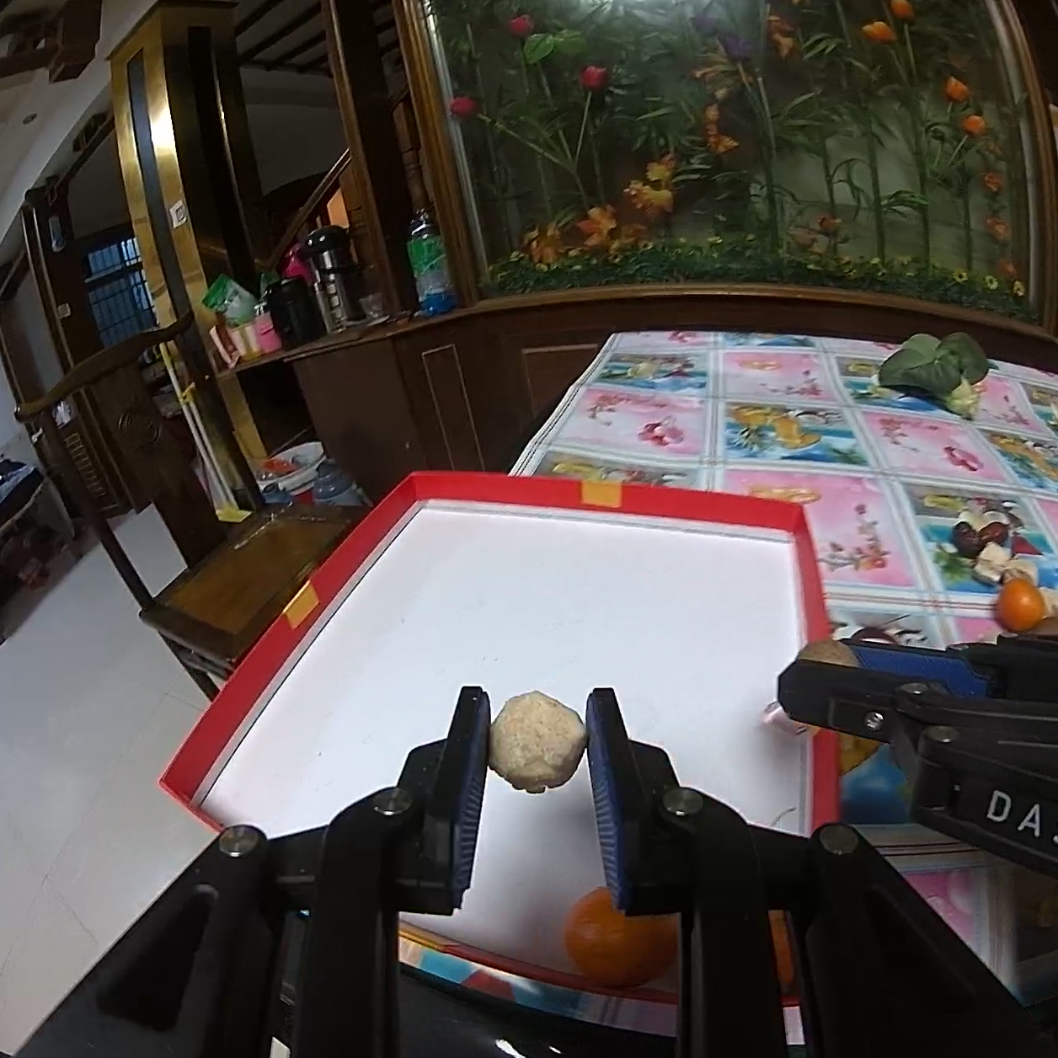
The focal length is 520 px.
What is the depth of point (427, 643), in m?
0.260
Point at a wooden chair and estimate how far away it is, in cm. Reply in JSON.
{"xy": [239, 581], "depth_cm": 86.4}
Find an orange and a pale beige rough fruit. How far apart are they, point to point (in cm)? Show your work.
Orange: pixel (617, 937), depth ≈ 11.9 cm
Pale beige rough fruit: pixel (537, 744), depth ≈ 11.6 cm
Gap across the image ≈ 6.7 cm
Depth gap = 11.9 - 11.6 = 0.3 cm
Total distance = sqrt(gap across the image^2 + depth gap^2) = sqrt(6.7^2 + 0.3^2) = 6.7 cm
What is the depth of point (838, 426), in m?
0.414
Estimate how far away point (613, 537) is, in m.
0.312
